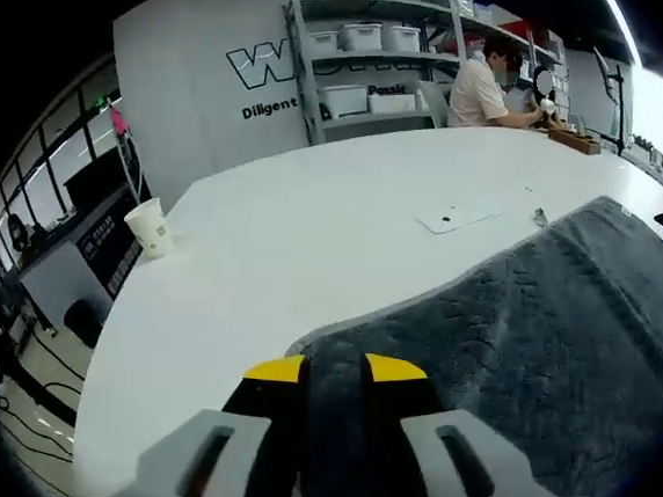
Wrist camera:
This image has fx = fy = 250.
[INFO] the paper cup at (148, 226) depth value: 30.9 centimeters.
[INFO] the white table at (304, 238) vs the point at (208, 112) farther: The point at (208, 112).
[INFO] the flat white card at (456, 218) distance from viewpoint: 29.1 centimeters.
[INFO] nearer of the point at (381, 262) and the point at (480, 190): The point at (381, 262).
[INFO] depth order the point at (279, 185) vs the point at (390, 87) - farther: The point at (390, 87).
[INFO] distance camera to the point at (144, 333): 20.2 centimeters.
[INFO] depth at the point at (347, 121): 179.7 centimeters.
